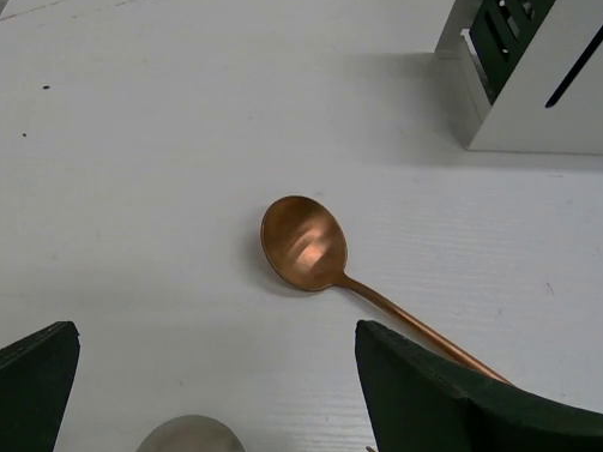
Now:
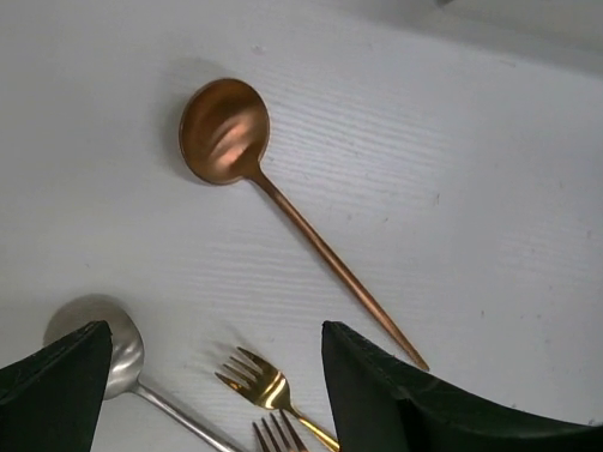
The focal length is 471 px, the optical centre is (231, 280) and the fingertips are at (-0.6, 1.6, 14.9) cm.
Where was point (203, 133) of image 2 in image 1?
[282, 236]
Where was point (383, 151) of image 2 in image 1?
[463, 254]
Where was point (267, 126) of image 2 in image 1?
[342, 234]
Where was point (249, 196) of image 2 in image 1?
[342, 302]
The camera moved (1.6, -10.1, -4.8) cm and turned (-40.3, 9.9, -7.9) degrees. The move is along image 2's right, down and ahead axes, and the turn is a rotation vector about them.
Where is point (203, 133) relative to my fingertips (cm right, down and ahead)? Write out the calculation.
In image 1: (282, 236)
Lens distortion: small
With the camera's turn undone = (282, 236) rotated by (40.3, -9.9, 7.9) degrees = (239, -193)
Disparity in y = -193 − 133 = -326 px
Pixels from centre = -193 − 280 = -473 px
Depth = (focal length × move down − pixels from centre × move ahead) ÷ disparity = (471 × (-10.1) − (-473) × (-4.8)) ÷ (-326) = (-4757.1 − 2270.4) ÷ (-326) = -7027.5 ÷ (-326) = 21.6 cm
Right of the camera = (x − centre x) × depth ÷ focal length = (203 − 231) × 21.6 ÷ 471 = -1.3 cm
Down from the camera = (y − centre y) × depth ÷ focal length = (133 − 280) × 21.6 ÷ 471 = -6.7 cm
Offset = (right, down, depth) − fingertips = (-1.3, -6.7, 21.6) − (-0.6, 1.6, 14.9) = (-0.7, -8.3, 6.7) cm
If I closed now, would that point be between the fingertips? no
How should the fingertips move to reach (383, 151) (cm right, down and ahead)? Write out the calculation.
In image 1: (463, 254)
Lens distortion: small
With the camera's turn undone = (463, 254) rotated by (40.3, -9.9, 7.9) degrees = (451, -102)
Disparity in y = -102 − 151 = -253 px
Pixels from centre = -102 − 280 = -382 px
Depth = (focal length × move down − pixels from centre × move ahead) ÷ disparity = (471 × (-10.1) − (-382) × (-4.8)) ÷ (-253) = (-4757.1 − 1833.6) ÷ (-253) = -6590.7 ÷ (-253) = 26.1 cm
Right of the camera = (x − centre x) × depth ÷ focal length = (383 − 231) × 26.1 ÷ 471 = 8.4 cm
Down from the camera = (y − centre y) × depth ÷ focal length = (151 − 280) × 26.1 ÷ 471 = -7.1 cm
Offset = (right, down, depth) − fingertips = (8.4, -7.1, 26.1) − (-0.6, 1.6, 14.9) = (9.0, -8.7, 11.2) cm
If I closed now, would that point be between the fingertips? no
